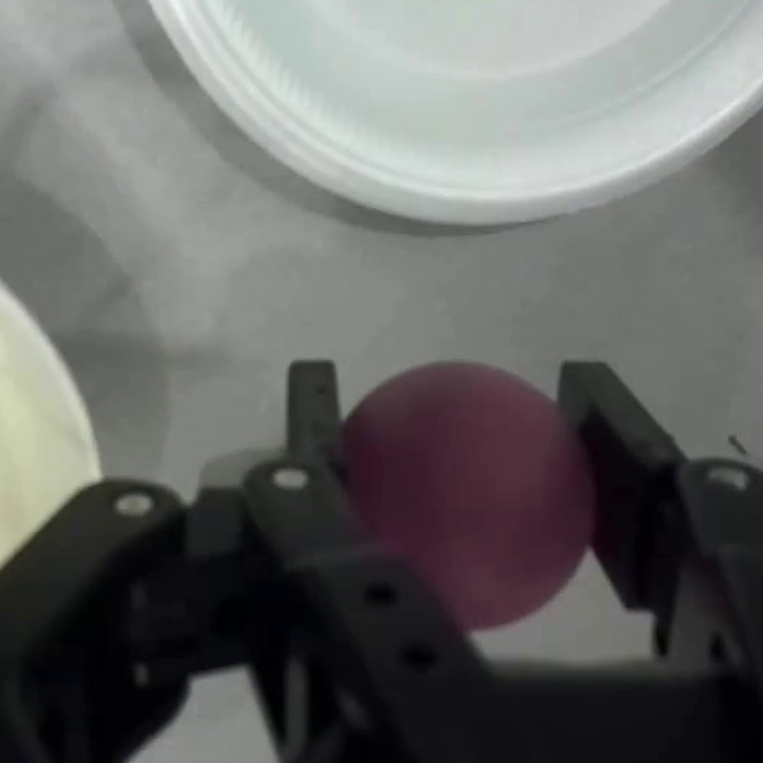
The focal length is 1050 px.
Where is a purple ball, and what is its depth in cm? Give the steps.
Location: (469, 482)
Opposite edges: (381, 385), (569, 576)
Size in pixels = √((569 - 381)² + (576 - 385)²) = 268 px
True size ≈ 3.8 cm
Distance = focal length · true size / size in pixels = 1050 · 3.8 / 268 = 14.9 cm
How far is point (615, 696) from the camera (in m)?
0.09
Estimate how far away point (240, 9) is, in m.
0.27
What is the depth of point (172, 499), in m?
0.12
